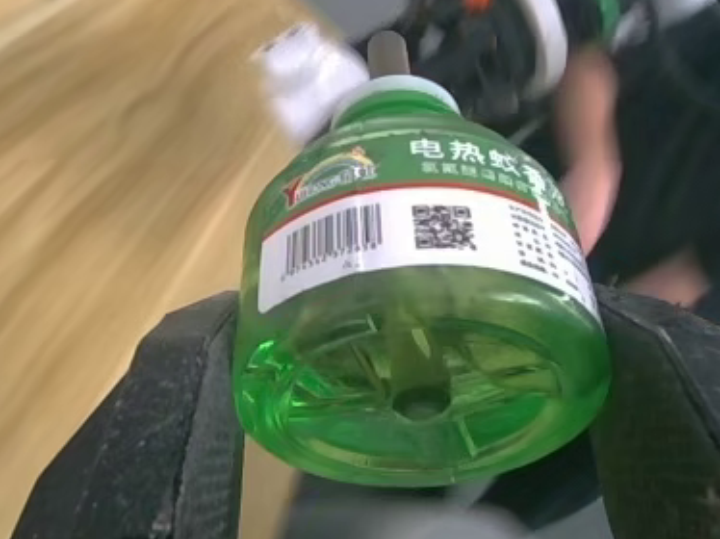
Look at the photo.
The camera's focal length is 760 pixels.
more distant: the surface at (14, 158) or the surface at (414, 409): The surface at (14, 158)
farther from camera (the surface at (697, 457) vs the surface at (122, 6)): The surface at (122, 6)
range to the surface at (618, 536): 0.084m
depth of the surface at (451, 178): 0.084m
